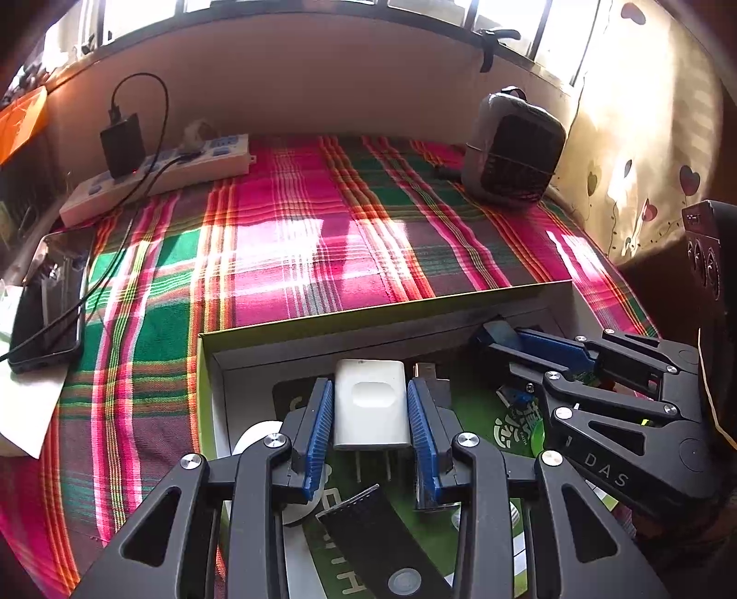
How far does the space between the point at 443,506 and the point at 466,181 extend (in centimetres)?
31.4

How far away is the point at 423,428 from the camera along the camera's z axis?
3.33 inches

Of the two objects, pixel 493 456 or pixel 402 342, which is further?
pixel 402 342

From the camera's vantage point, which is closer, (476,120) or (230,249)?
(230,249)

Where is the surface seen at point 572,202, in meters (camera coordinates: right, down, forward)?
(0.418, -0.227, 0.437)

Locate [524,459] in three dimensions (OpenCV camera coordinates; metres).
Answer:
(0.047, 0.044, 0.068)

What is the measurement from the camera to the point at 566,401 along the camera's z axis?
0.313 feet

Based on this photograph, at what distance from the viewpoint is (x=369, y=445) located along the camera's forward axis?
10.4 cm

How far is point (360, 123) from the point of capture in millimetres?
358

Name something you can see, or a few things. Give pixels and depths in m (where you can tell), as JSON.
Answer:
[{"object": "black charger", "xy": [121, 144]}, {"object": "plaid cloth", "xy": [300, 240], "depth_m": 0.202}, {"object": "white power strip", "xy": [157, 178], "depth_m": 0.198}, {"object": "phone", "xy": [49, 295]}, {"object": "open green-rimmed box", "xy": [387, 318], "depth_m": 0.138}, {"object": "white plug adapter", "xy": [371, 404], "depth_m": 0.113}]

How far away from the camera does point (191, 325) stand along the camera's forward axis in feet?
0.477

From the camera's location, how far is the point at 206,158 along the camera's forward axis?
22.9 centimetres

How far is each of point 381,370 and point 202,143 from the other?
1.046ft

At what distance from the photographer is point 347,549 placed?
0.254 ft

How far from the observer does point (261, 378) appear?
134mm

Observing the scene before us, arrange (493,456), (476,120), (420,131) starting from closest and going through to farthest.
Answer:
1. (493,456)
2. (476,120)
3. (420,131)

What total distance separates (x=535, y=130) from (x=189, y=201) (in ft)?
1.194

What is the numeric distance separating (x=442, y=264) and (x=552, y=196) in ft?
1.097
